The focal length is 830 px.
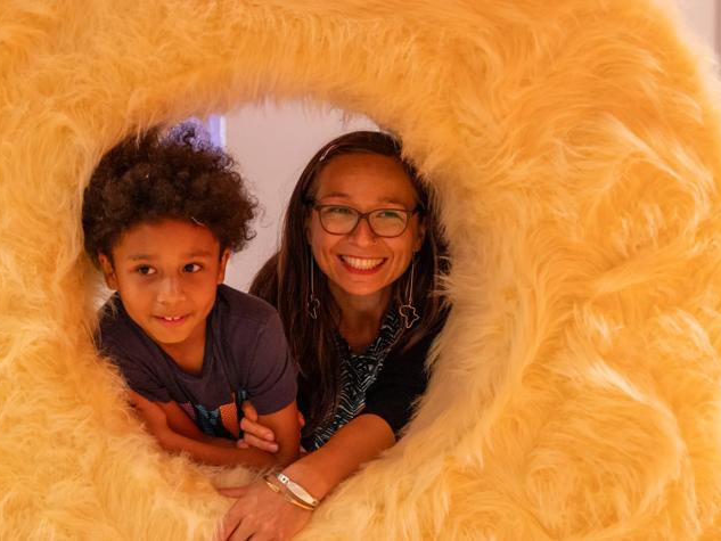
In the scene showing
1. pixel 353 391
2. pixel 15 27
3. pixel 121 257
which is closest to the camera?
pixel 15 27

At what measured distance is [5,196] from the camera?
84 cm

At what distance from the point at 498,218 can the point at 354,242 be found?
289 mm

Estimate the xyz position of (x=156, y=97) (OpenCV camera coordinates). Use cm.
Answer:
(-22, -18, 87)

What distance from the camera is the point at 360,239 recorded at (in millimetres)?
1112

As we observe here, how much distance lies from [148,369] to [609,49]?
691mm

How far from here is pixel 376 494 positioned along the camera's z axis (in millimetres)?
901

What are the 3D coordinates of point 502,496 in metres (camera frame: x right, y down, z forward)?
(0.15, 0.24, 0.87)

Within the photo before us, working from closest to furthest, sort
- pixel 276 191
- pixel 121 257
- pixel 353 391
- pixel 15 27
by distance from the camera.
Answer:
pixel 15 27, pixel 121 257, pixel 353 391, pixel 276 191

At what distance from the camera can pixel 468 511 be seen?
873 millimetres

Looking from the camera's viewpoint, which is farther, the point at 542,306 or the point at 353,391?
the point at 353,391

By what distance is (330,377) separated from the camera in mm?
1266

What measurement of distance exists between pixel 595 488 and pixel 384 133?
57cm

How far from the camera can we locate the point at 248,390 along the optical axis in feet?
3.70

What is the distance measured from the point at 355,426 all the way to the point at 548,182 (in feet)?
1.34

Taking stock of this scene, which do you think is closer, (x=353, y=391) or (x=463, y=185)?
(x=463, y=185)

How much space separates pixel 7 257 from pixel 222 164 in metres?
0.36

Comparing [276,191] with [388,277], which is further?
[276,191]

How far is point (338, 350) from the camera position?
1280mm

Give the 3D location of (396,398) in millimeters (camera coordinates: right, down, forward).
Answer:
(49, 173, 1122)

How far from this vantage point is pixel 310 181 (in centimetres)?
123

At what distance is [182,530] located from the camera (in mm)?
879

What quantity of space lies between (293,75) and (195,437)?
0.53 meters
